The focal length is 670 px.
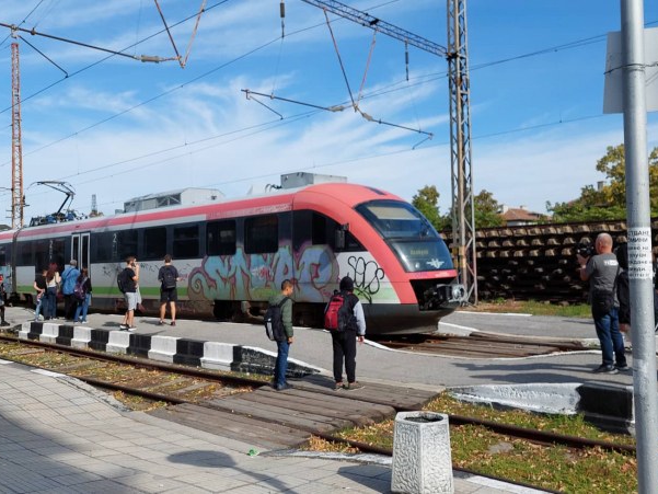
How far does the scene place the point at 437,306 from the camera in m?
12.4

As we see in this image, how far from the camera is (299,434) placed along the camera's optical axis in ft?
23.8

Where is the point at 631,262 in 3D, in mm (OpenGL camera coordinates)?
(1710, -87, -3734)

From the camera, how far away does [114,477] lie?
5.64 meters

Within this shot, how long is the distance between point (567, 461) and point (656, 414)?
2469mm

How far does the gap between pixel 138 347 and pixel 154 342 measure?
28.2 inches

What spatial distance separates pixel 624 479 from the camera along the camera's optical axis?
17.5ft

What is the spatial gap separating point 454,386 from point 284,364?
2.30 metres

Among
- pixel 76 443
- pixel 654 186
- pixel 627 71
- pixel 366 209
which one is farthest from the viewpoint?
pixel 654 186

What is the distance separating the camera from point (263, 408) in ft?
27.2

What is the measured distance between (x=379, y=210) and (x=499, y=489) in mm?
8467

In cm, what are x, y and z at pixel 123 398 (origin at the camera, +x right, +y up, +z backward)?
(-307, -226, -1018)

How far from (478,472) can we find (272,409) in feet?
10.7

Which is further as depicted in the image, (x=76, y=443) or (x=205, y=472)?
(x=76, y=443)

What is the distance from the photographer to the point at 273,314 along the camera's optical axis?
8.99 meters

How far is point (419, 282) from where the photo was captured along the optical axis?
12.3 metres

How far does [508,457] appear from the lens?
6.16m

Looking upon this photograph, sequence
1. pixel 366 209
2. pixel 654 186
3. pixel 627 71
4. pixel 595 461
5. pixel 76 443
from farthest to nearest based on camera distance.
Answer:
pixel 654 186 > pixel 366 209 > pixel 76 443 > pixel 595 461 > pixel 627 71

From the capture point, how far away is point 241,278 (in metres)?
15.3

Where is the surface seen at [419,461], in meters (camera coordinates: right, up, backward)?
(0.67, -1.57, -4.91)

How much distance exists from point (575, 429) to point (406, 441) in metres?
2.53

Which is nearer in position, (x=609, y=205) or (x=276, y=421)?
(x=276, y=421)

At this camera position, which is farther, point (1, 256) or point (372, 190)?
point (1, 256)
